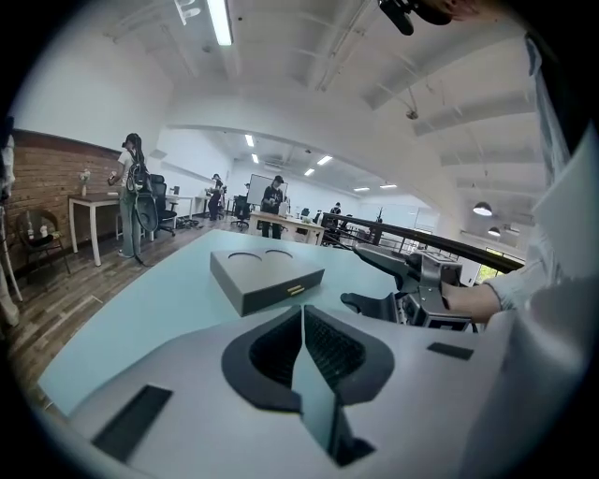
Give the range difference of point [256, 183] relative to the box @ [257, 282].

around 11.9 ft

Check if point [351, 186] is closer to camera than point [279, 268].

no

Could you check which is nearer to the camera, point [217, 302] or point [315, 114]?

point [217, 302]

